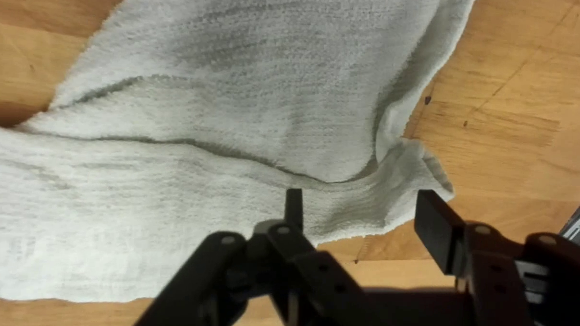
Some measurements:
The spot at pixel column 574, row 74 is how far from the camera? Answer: 24.4 centimeters
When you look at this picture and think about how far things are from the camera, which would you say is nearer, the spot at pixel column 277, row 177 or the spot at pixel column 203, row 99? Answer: the spot at pixel column 203, row 99
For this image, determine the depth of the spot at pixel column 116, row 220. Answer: 21.9 centimeters
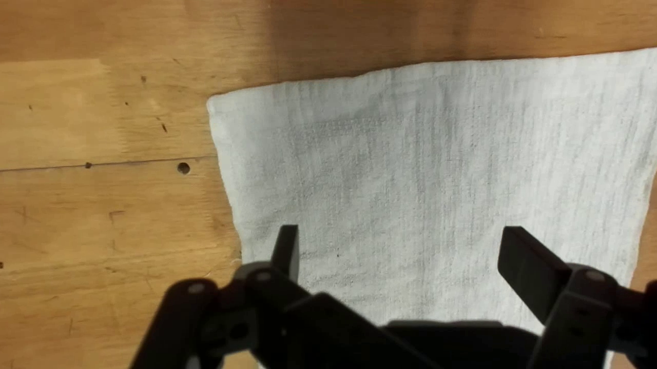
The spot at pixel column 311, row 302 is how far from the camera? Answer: 9.5 centimeters
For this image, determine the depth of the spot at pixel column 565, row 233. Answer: 33.8 centimeters
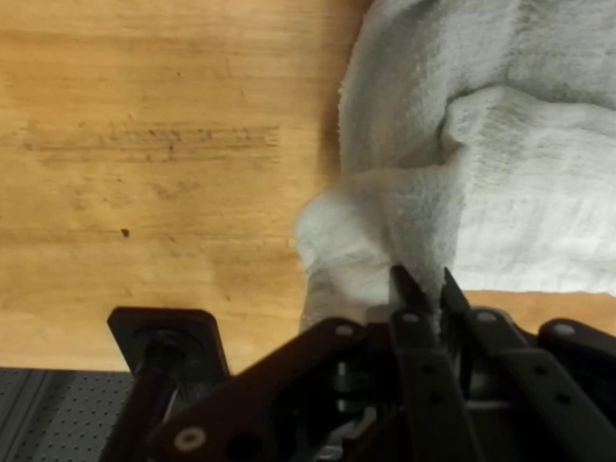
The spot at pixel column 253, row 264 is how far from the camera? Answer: 30.2 centimeters
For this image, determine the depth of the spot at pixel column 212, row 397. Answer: 9.7 centimeters
